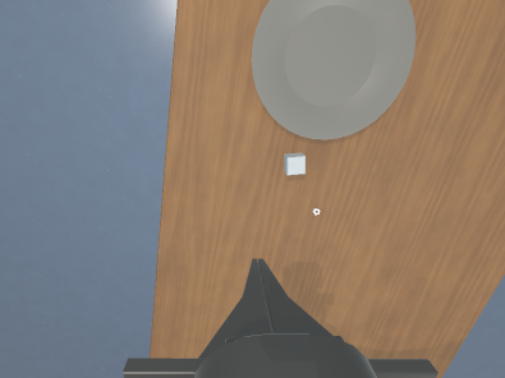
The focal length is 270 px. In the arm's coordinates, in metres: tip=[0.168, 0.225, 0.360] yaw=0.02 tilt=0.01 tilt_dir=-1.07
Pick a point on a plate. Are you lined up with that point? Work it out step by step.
Plate: at (334, 47)
Going straight down, the gripper lands at: (240, 164)
Offset right in the image ≈ 0.121 m
Offset up in the image ≈ 0.163 m
Image right, in the arm's axes = (cos(yaw), sin(yaw)) = (cos(0.02), sin(0.02)) = (1.000, 0.020)
Image up, in the arm's axes = (-sin(yaw), cos(yaw)) = (-0.020, 1.000)
Move = offset right · image right + offset up · image up = 0.121 · (1.000, 0.020) + 0.163 · (-0.020, 1.000) = (0.118, 0.165) m
Target = tip + move = (0.168, 0.225) + (0.118, 0.165) = (0.286, 0.390) m
Distance to move = √(0.118² + 0.165²) = 0.203 m
Lined up (within 0.02 m)? 0.203 ≥ 0.02, so no
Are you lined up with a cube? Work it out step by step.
Cube: at (294, 164)
Going straight down, the gripper lands at: (240, 164)
Offset right in the image ≈ 0.077 m
Offset up in the image ≈ 0.007 m
Image right, in the arm's axes = (cos(yaw), sin(yaw)) = (cos(0.02), sin(0.02)) = (1.000, 0.020)
Image up, in the arm's axes = (-sin(yaw), cos(yaw)) = (-0.020, 1.000)
Move = offset right · image right + offset up · image up = 0.077 · (1.000, 0.020) + 0.007 · (-0.020, 1.000) = (0.077, 0.009) m
Target = tip + move = (0.168, 0.225) + (0.077, 0.009) = (0.245, 0.234) m
Distance to move = √(0.077² + 0.009²) = 0.078 m
Lined up (within 0.02 m)? 0.078 ≥ 0.02, so no
